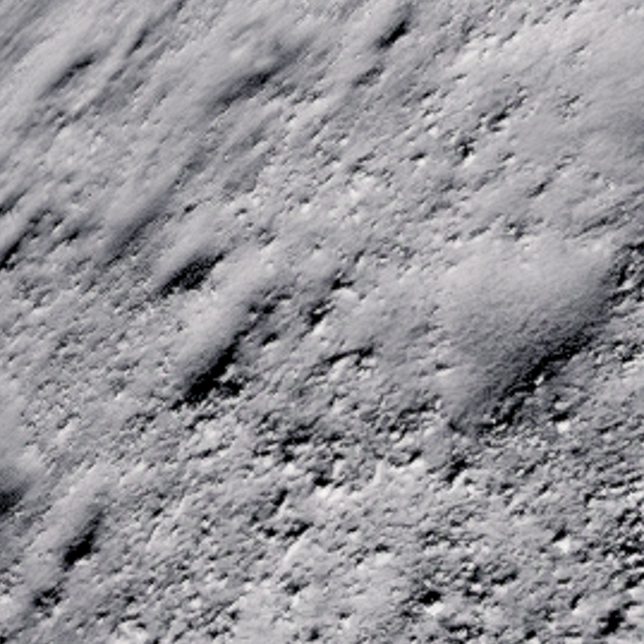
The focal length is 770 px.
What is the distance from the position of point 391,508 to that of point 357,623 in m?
0.54

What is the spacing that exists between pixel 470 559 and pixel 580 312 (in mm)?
1243

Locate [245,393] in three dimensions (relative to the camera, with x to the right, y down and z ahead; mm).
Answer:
(-475, 441, 4732)

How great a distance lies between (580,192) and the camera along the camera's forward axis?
12.9ft

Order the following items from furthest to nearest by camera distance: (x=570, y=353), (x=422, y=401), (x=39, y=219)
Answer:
(x=39, y=219), (x=422, y=401), (x=570, y=353)

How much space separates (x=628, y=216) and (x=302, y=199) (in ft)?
7.63

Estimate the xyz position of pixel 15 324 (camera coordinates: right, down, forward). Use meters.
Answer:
(-2.86, 0.02, 7.13)

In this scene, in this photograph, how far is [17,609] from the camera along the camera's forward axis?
16.6ft

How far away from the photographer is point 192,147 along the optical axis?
6.70 meters

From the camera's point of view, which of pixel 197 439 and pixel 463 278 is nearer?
pixel 463 278

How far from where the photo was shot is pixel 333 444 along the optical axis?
13.5ft

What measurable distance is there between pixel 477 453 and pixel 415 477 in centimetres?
34

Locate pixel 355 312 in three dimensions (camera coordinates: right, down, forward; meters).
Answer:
(0.20, -0.06, 4.50)

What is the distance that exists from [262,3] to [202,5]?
110 centimetres

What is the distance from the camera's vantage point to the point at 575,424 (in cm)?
335

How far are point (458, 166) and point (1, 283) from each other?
5.24 metres

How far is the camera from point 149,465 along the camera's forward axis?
4955 millimetres

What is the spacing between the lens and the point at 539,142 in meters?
4.26

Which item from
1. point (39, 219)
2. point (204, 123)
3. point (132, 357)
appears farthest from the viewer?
point (39, 219)

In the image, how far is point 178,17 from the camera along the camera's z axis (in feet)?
26.9

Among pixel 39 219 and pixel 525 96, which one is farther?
pixel 39 219

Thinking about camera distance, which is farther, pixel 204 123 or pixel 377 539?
pixel 204 123

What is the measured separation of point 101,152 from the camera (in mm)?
7881
